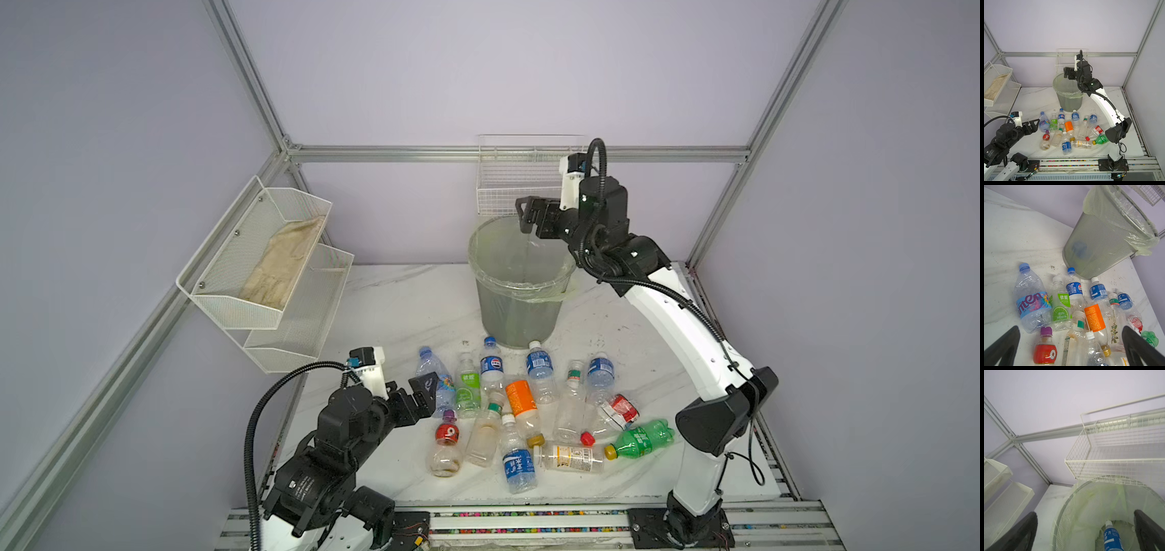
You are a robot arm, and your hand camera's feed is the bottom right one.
The blue-labelled bottle near <1110, 536> or the bin near <1076, 507>: which one is nearer the fingertips?
bin
